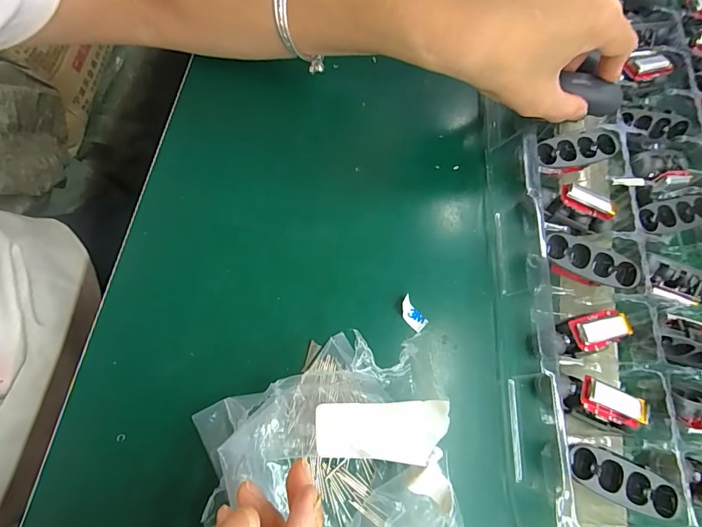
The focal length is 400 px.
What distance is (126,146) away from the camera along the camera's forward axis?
0.95 meters

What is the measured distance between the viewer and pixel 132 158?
3.117ft

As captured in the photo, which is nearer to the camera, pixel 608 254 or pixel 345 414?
pixel 345 414

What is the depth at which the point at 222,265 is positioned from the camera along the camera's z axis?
26.8 cm

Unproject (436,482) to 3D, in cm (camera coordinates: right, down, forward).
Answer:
(4.3, 11.0, 20.0)

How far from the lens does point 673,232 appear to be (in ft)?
0.94

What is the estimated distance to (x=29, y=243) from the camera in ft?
1.19

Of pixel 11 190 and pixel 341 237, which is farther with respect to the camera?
pixel 11 190

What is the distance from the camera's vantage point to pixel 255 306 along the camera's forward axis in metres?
0.26

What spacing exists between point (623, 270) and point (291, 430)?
0.23 metres

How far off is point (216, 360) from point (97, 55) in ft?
3.10

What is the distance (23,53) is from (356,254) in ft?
2.74

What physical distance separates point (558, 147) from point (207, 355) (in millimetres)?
283

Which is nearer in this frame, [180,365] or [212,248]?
[180,365]

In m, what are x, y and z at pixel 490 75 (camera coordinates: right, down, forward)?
(0.082, -0.110, 0.241)

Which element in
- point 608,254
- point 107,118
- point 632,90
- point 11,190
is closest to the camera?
point 608,254

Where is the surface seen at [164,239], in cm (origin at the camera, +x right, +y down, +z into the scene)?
(-12.6, -1.6, 27.1)

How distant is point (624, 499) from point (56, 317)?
42.0cm

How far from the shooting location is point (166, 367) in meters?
0.24

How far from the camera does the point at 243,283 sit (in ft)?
0.87

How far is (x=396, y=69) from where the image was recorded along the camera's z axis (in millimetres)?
337

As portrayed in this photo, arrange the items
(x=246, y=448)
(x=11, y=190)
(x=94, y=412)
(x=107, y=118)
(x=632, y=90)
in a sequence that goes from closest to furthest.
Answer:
(x=246, y=448), (x=94, y=412), (x=632, y=90), (x=11, y=190), (x=107, y=118)

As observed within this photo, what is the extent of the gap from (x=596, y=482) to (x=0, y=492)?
1.321 feet
